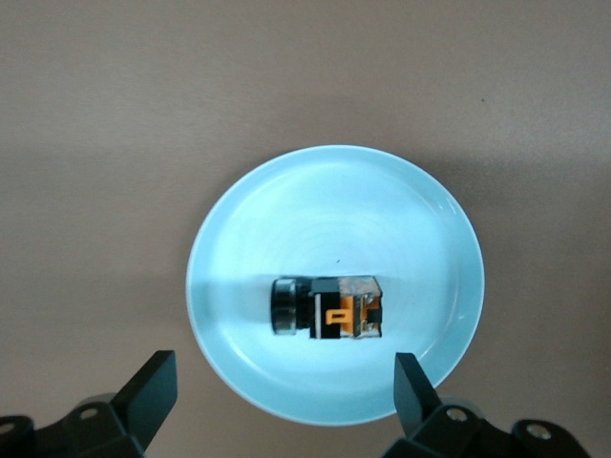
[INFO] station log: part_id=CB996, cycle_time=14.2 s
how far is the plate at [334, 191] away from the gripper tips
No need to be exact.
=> 4 in
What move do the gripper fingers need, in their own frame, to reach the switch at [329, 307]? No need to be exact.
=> Right by 1 in / up by 1 in / forward by 2 in
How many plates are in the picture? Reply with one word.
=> One
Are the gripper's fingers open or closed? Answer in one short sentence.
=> The gripper's fingers are open.
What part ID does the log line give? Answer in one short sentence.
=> The part ID in the log line is CB996.
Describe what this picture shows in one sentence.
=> A small black and orange electrical part lies on a round light blue plate on a plain brownish surface, with two black gripper fingers at the bottom edge.
